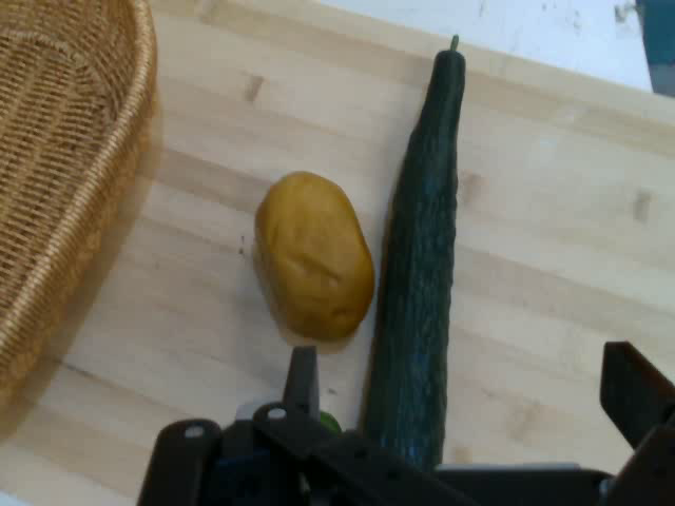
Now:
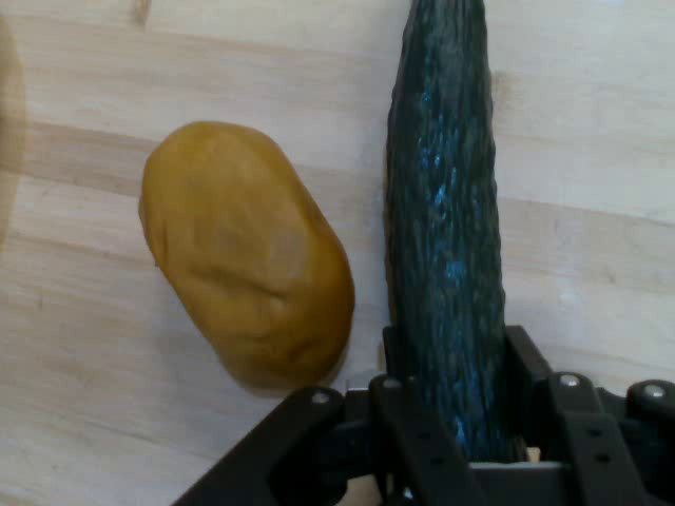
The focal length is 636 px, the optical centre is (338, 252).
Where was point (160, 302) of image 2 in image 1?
[240, 277]
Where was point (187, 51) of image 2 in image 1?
[278, 121]
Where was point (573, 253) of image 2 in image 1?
[504, 287]
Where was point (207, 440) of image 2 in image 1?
[261, 367]
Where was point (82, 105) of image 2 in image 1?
[202, 143]
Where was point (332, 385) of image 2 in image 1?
[347, 344]
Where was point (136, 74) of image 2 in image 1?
[242, 130]
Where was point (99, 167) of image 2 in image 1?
[209, 185]
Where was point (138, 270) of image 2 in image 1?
[227, 255]
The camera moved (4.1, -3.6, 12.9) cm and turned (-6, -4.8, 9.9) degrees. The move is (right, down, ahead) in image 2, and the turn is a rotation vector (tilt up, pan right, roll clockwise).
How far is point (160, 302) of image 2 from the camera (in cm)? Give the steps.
In image 1: (240, 277)
Lens distortion: small
With the camera's turn undone = (240, 277) rotated by (6, 4.8, -9.9) degrees = (294, 222)
Disparity in x = 294 - 160 = 134 px
Pixels from centre = 294 - 338 = -44 px
Depth = (focal length × move right - pixels from centre × move ahead) / disparity = (636 × 4.1 - (-44) × 12.9) / 134 = (2607.6 - (-567.6)) / 134 = 3175.2 / 134 = 23.7 cm
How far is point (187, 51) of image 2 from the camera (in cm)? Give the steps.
In image 1: (278, 121)
Lens distortion: small
With the camera's turn undone = (278, 121) rotated by (6, 4.8, -9.9) degrees = (302, 59)
Disparity in x = 302 - 187 = 115 px
Pixels from centre = 302 - 338 = -36 px
Depth = (focal length × move right - pixels from centre × move ahead) / disparity = (636 × 4.1 - (-36) × 12.9) / 115 = (2607.6 - (-464.4)) / 115 = 3072 / 115 = 26.7 cm
